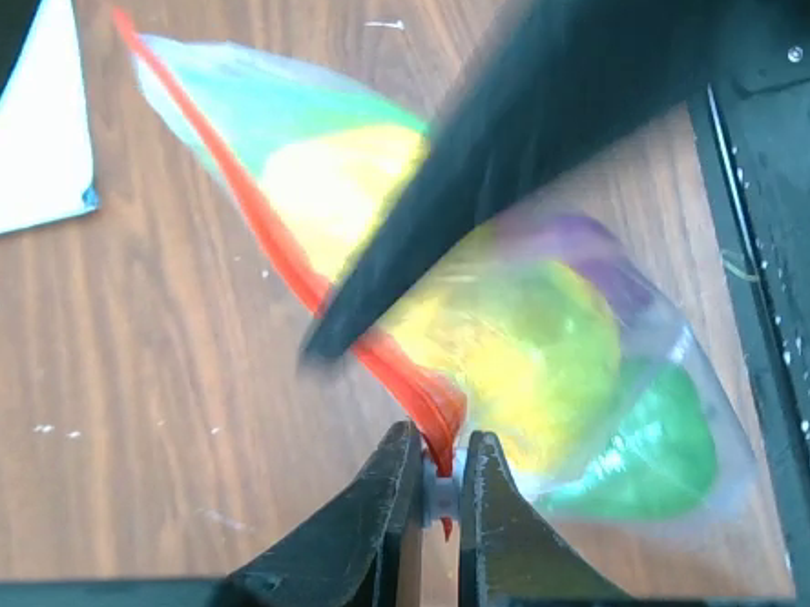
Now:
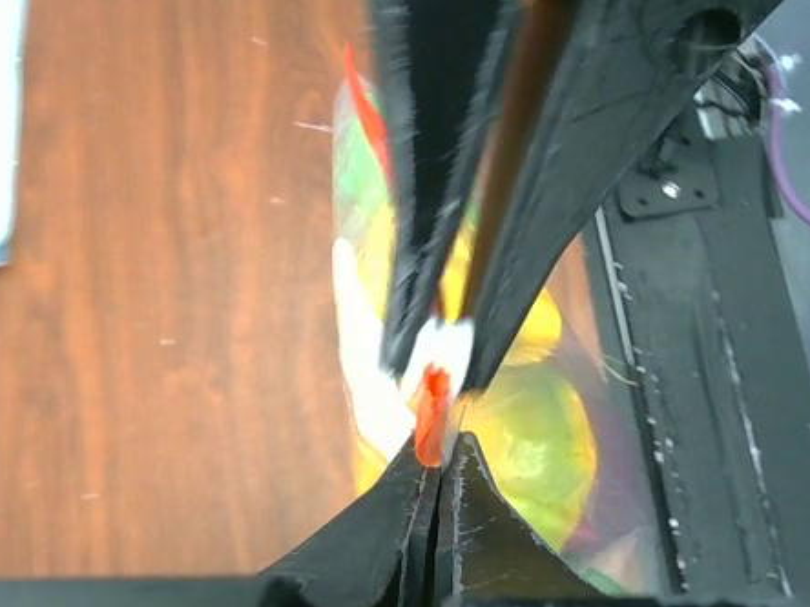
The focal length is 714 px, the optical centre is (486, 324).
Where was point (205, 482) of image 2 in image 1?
[322, 410]
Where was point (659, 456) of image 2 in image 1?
[787, 357]
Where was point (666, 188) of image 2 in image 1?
[791, 54]
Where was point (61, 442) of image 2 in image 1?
[180, 380]
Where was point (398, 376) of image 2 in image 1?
moved
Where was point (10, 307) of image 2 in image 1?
[110, 250]
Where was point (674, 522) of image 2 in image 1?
[805, 425]
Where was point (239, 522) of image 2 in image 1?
[360, 447]
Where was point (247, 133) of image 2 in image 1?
[316, 40]
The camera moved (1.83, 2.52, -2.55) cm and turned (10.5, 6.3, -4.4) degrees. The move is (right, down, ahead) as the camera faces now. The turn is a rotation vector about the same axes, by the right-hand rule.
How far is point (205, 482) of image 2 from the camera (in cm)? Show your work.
Match in image 1: (322, 410)
Lens distortion: small
With the camera's turn undone = (322, 410) rotated by (-10.5, -6.3, 4.4) degrees = (216, 535)
Parallax in y = 535 − 482 = 53 px
Pixels from centre = 535 − 324 = 211 px
Depth = (focal length × move down − pixels from centre × move ahead) / parallax = (714 × 2.52 − 211 × (-2.55)) / 53 = (1799.28 − (-538.05)) / 53 = 2337.33 / 53 = 44.1 cm
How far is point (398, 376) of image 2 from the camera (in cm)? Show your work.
Match in image 1: it moved, so can't triangulate
Estimated depth ≈ 13.2 cm
